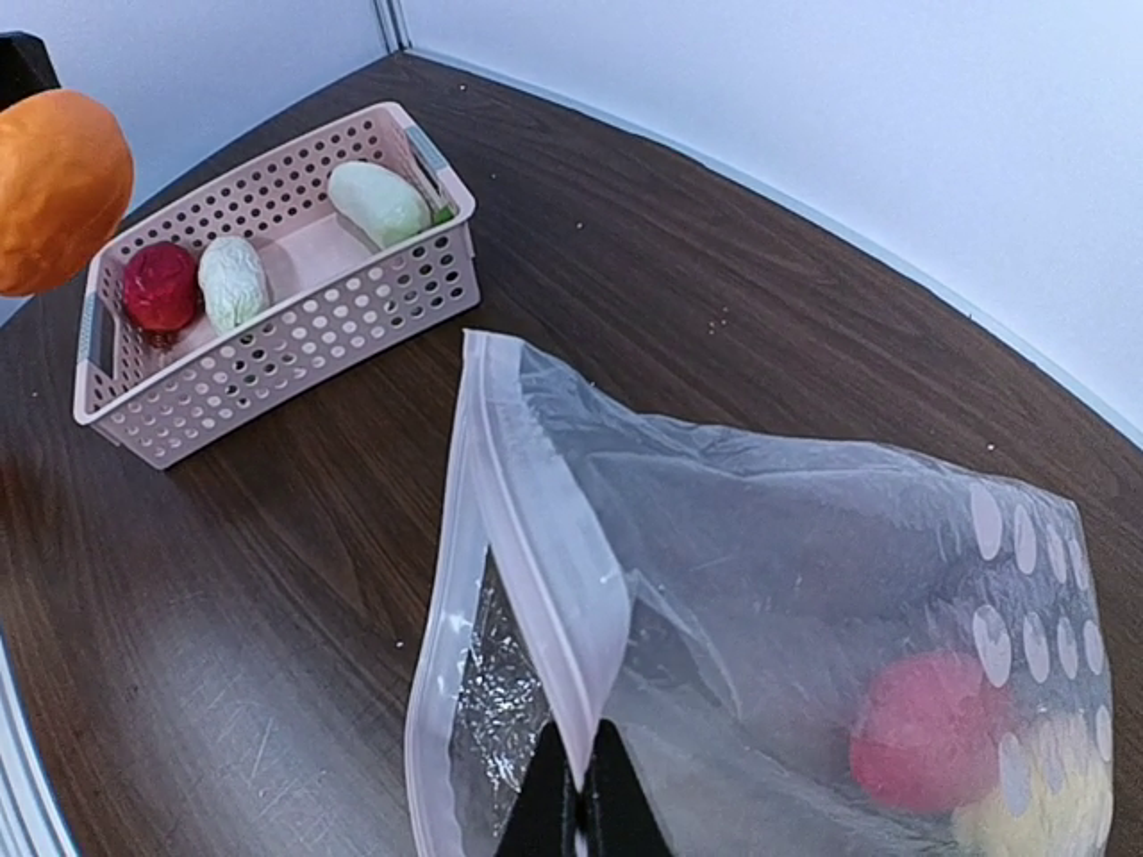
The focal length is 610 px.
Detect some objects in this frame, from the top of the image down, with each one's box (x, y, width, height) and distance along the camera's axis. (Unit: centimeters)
- pink plastic basket: [73, 104, 406, 366], 34.7 cm
- white green vegetable: [329, 162, 103, 88], 40.9 cm
- white green vegetable: [198, 236, 72, 100], 39.2 cm
- red fruit: [123, 243, 77, 94], 38.5 cm
- red fruit: [850, 653, 163, 161], 24.5 cm

